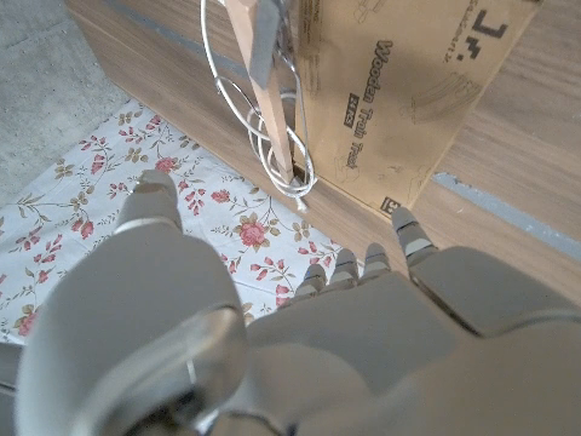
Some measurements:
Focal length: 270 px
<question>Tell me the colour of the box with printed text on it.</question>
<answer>The box is brown.</answer>
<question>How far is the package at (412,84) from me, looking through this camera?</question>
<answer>19.5 cm.</answer>
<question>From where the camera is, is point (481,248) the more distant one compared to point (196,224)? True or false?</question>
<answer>False.</answer>
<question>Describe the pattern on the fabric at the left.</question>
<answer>Pink flowers with leafy sprigs</answer>
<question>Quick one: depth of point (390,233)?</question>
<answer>42.7 cm.</answer>
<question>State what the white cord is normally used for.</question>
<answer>Carrying power or data</answer>
